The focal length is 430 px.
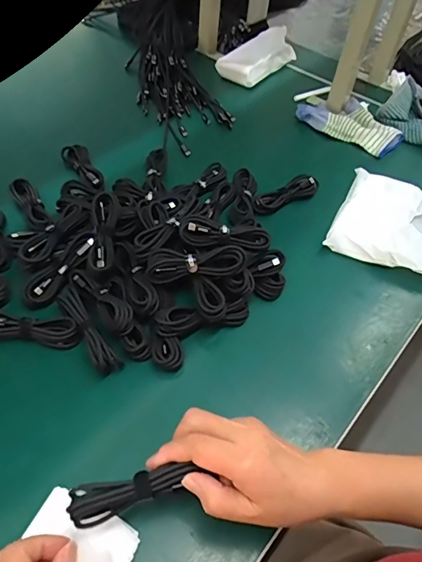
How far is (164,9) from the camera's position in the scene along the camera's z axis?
0.98 metres

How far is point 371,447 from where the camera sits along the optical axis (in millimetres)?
1269

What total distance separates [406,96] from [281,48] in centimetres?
26.9

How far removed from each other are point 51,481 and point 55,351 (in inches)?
5.04

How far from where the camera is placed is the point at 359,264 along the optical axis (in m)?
0.57

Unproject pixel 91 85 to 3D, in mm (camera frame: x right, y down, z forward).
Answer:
(-232, -378, 826)

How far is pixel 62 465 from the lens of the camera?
0.40m

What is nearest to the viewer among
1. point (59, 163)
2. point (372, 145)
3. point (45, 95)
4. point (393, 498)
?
point (393, 498)

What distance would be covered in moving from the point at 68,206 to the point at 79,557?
39.6 centimetres

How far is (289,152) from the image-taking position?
71.3 cm

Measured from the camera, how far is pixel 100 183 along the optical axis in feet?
1.99

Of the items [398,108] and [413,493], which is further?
[398,108]

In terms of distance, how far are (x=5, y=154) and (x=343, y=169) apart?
1.798 feet

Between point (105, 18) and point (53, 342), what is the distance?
884mm

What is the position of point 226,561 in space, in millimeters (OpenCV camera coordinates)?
(12, 227, 344)

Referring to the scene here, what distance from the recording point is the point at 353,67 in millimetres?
748

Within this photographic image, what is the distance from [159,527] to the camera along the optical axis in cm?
35.5

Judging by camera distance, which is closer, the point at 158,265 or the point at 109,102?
the point at 158,265

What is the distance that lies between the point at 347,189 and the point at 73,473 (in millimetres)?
528

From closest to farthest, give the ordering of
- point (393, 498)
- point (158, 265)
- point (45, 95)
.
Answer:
1. point (393, 498)
2. point (158, 265)
3. point (45, 95)

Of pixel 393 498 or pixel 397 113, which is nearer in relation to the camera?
pixel 393 498

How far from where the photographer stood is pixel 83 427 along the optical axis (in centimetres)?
41.7

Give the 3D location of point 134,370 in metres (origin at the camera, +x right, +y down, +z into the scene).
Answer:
(-0.081, 0.094, 0.451)
